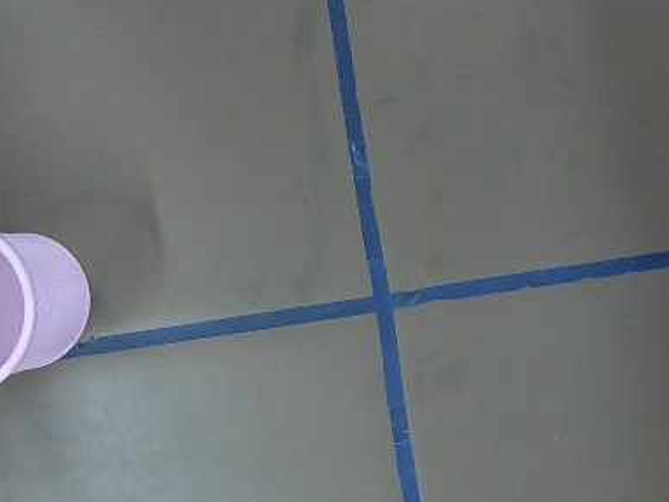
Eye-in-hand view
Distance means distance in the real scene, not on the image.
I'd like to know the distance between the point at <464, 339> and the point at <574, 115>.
150 millimetres
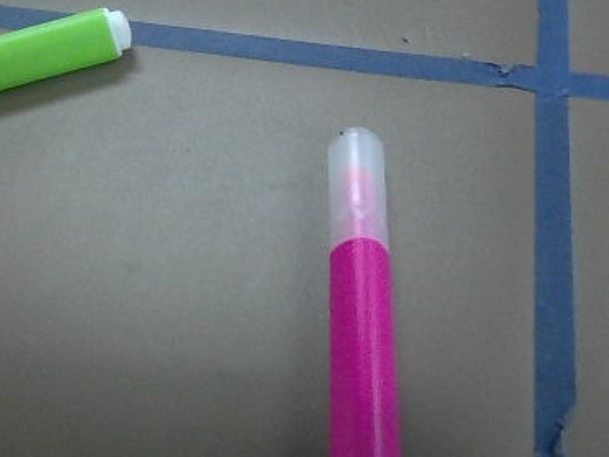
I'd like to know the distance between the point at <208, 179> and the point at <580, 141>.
108 millimetres
